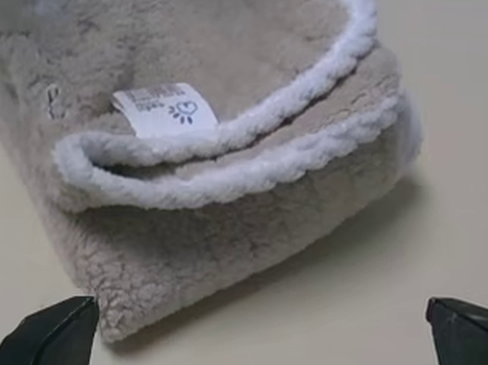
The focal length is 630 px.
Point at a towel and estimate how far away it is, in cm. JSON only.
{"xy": [183, 77], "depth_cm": 20.2}
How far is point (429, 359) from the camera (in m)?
0.187
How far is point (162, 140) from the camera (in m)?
0.177
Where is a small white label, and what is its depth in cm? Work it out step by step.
Location: (168, 109)
Edge pixels: (125, 115), (206, 103)
Span in pixels = sqrt((206 - 125)^2 + (115 - 103)^2) = 82 px
Real span ≈ 2.5 cm
Depth = focal length * real span / span in pixels = 630 * 2.5 / 82 = 19.2 cm
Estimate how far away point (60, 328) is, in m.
0.106
